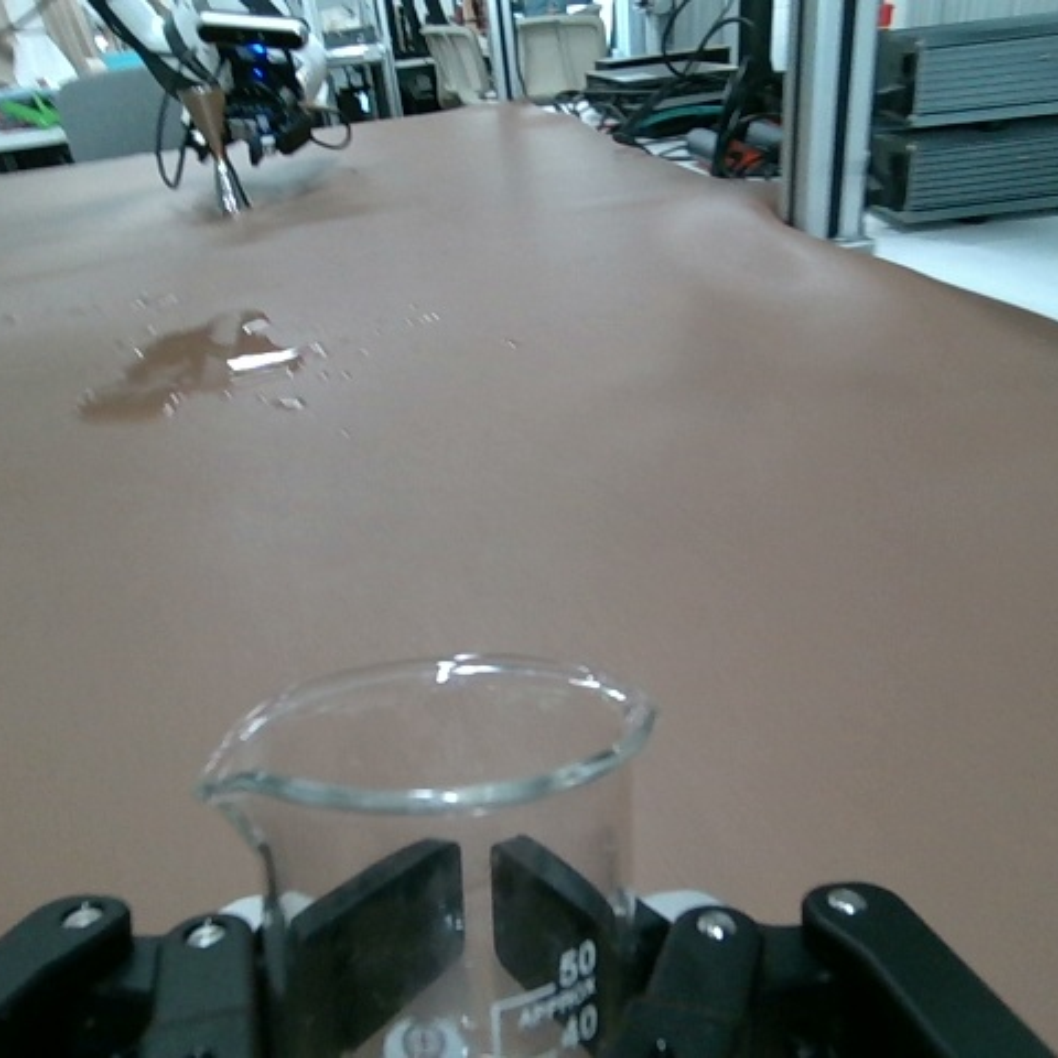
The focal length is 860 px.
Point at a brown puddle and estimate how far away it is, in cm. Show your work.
Pixel: (206, 358)
Opposite edges: (81, 401), (269, 339)
Span in pixels = sqrt((269 - 81)^2 + (401 - 339)^2) = 198 px
True span: about 11.1 cm
Depth = focal length * true span / span in pixels = 860 * 11.1 / 198 = 48.2 cm
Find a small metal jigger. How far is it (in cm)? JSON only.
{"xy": [206, 104], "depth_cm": 82.8}
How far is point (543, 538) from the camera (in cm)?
29.7
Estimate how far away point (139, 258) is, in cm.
74.8
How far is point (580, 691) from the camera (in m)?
0.192
